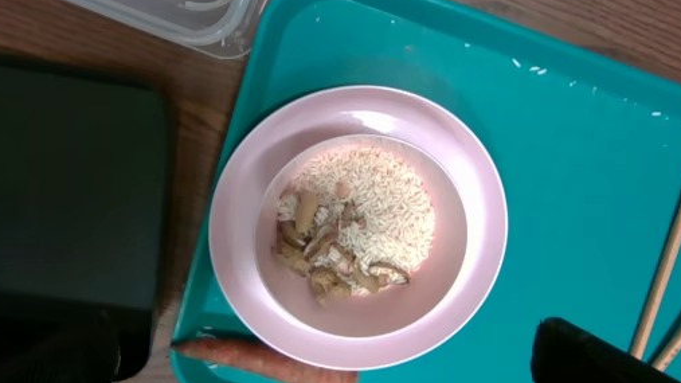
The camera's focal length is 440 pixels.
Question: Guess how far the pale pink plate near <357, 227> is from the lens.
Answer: approximately 10.5 inches

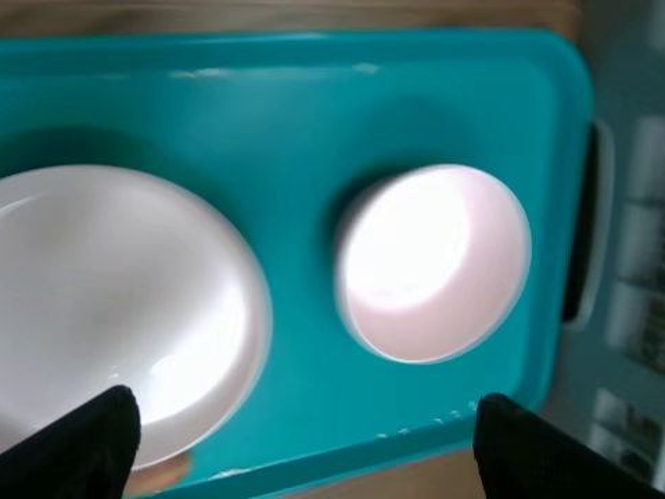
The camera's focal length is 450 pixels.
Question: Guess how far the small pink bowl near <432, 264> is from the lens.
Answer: approximately 12.3 inches

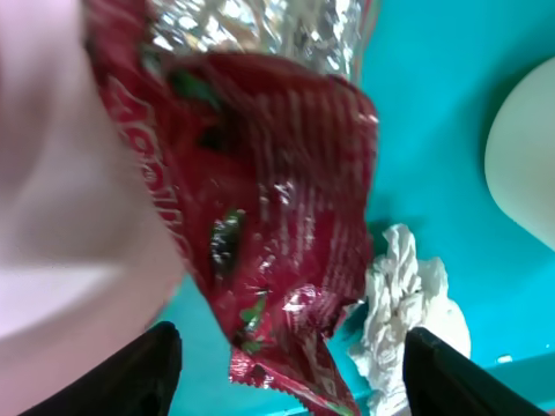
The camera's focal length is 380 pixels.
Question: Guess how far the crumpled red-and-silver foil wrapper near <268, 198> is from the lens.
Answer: approximately 2.9 inches

